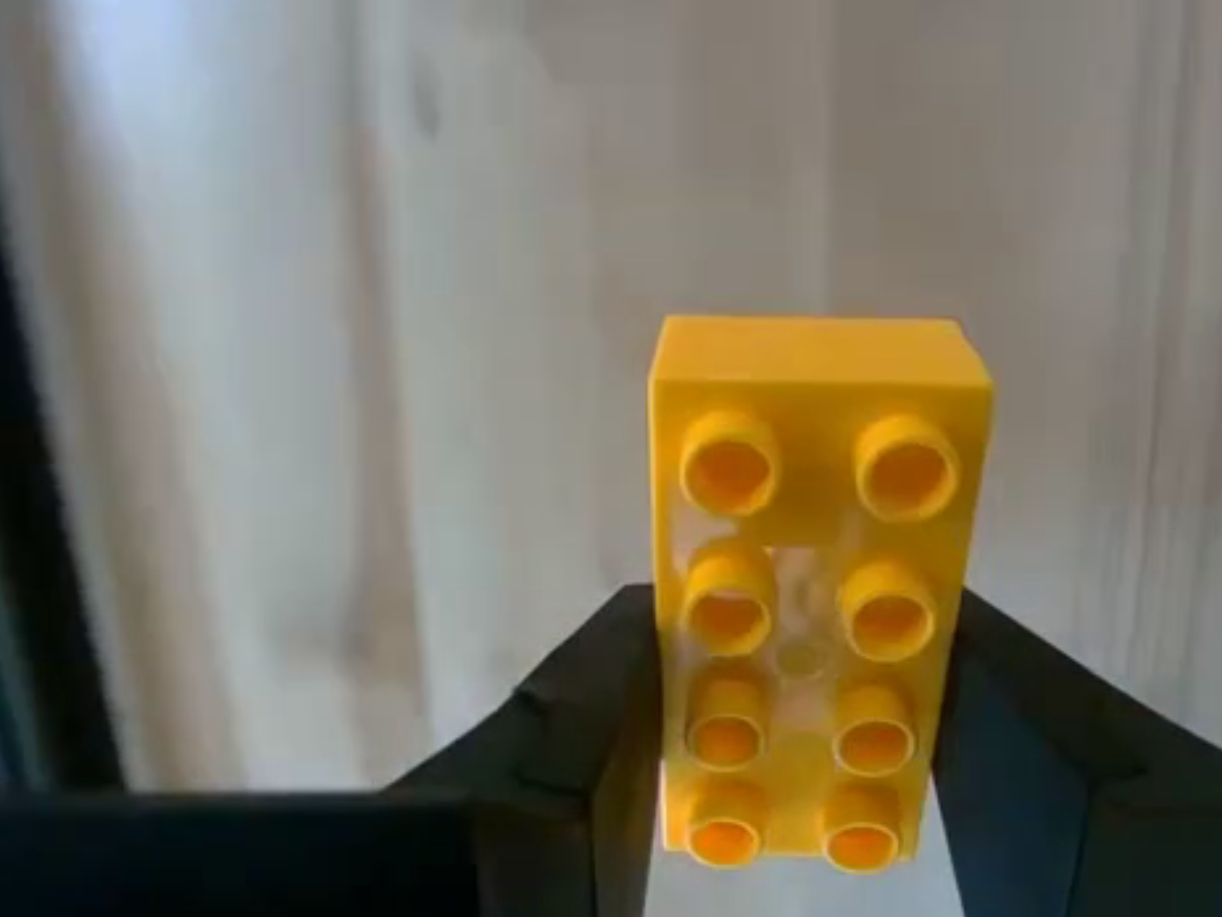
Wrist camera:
Could you tell me whether the yellow block at pixel (817, 412) would fit into a gap 60 mm wide?
(1) Yes (2) No
(1) Yes

What is the length of the yellow block at pixel (817, 412) at its widest or tallest, whichever is longer?
(1) 194 mm (2) 62 mm (3) 132 mm (4) 90 mm
(2) 62 mm

distance camera the yellow block at pixel (817, 412)
(1) 42 mm (2) 78 mm
(2) 78 mm

